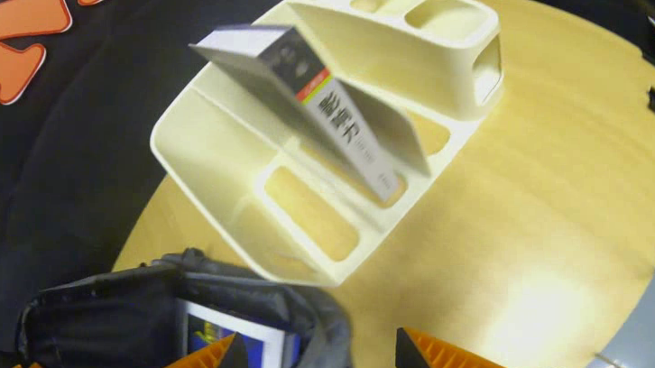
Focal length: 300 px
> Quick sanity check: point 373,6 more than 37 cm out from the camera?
No
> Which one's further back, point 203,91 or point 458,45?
point 203,91
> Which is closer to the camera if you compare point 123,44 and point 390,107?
point 390,107
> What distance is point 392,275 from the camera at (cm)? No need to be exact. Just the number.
29
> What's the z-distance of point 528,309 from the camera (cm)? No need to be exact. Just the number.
21
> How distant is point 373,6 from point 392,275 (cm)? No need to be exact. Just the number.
33
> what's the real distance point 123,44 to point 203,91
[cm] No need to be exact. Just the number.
30
